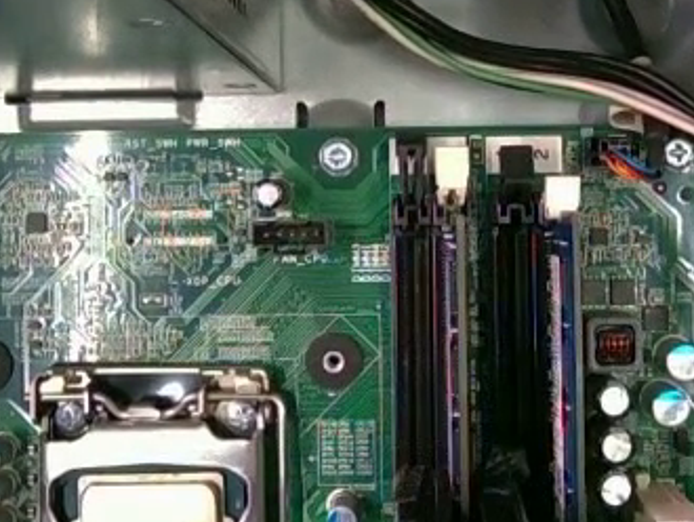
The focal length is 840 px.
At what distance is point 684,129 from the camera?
165 millimetres

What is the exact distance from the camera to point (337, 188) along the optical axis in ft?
0.583

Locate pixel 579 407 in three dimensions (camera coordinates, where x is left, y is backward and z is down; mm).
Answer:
(-44, -159, 28)

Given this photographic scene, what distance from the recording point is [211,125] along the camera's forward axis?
18.3 cm

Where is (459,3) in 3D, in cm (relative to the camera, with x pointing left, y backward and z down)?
(-2.5, -17.9, -5.7)

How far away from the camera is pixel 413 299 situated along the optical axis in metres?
0.160

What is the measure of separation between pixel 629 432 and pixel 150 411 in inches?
3.87

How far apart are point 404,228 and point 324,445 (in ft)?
0.166

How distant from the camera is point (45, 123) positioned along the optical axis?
0.606ft

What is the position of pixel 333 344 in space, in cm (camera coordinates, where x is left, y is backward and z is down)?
(0.3, -17.9, 1.7)

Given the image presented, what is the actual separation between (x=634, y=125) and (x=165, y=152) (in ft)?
0.328

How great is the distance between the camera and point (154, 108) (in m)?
0.183

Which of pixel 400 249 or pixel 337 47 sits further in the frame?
pixel 337 47

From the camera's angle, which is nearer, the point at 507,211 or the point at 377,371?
the point at 507,211

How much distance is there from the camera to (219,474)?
0.584ft

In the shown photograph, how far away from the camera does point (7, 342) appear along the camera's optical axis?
0.185 m

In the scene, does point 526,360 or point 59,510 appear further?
point 59,510

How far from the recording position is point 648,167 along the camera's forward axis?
0.561 feet

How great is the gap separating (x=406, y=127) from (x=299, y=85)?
29mm

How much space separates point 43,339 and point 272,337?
49 mm

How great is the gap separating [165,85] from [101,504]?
0.087 m
